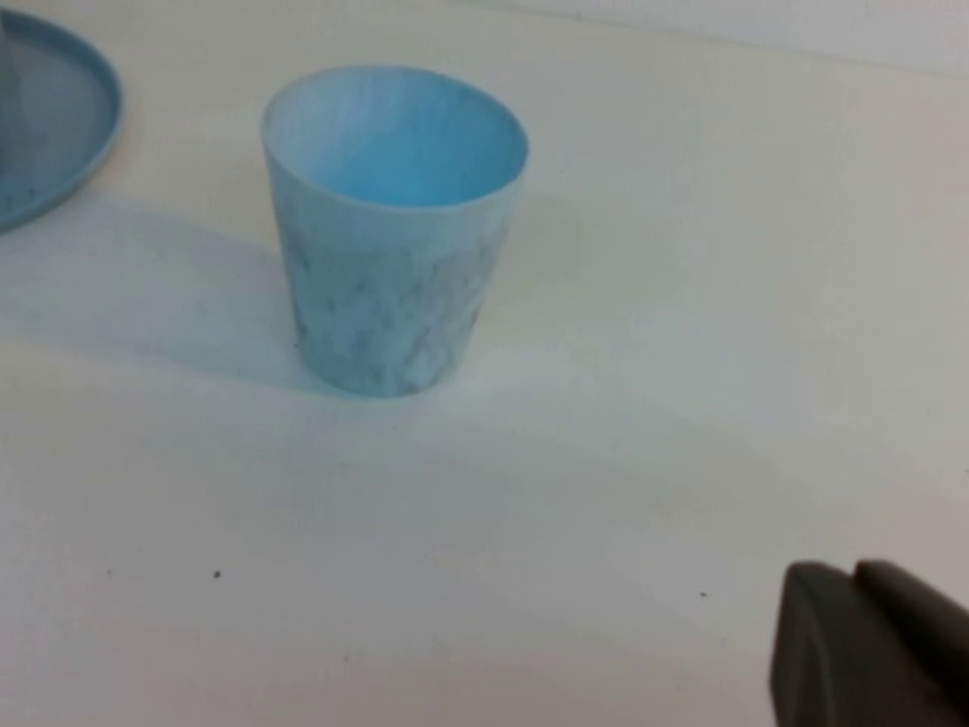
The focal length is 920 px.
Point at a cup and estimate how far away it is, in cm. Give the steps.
Position in the image: (395, 162)
Edge pixels: (382, 66), (437, 381)
Size in pixels = sqrt((437 - 382)^2 + (381 - 66)^2) = 320 px
Real size ≈ 10.7 cm
Distance from the camera = focal length * real size / size in pixels = 920 * 10.7 / 320 = 30.8 cm
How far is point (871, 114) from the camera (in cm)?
52.1
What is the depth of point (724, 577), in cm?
29.0
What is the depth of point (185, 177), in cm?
38.7
